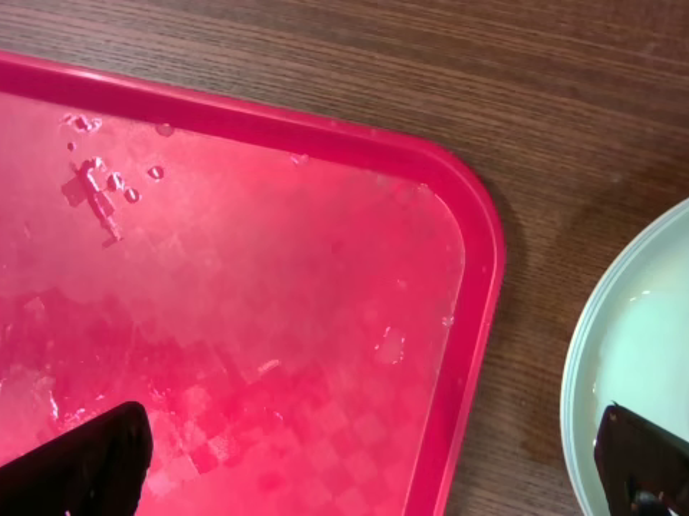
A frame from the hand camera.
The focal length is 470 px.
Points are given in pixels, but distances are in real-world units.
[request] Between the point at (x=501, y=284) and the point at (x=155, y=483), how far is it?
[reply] Best guess: 179 millimeters.
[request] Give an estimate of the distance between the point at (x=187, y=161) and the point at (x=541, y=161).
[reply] Roughly 156 millimeters.
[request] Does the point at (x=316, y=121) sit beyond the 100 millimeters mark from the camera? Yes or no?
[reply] yes
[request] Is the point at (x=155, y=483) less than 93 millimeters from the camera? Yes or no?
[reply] no
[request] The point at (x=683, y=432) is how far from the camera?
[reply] 179 millimeters.
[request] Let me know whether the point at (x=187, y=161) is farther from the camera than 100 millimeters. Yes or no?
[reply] yes
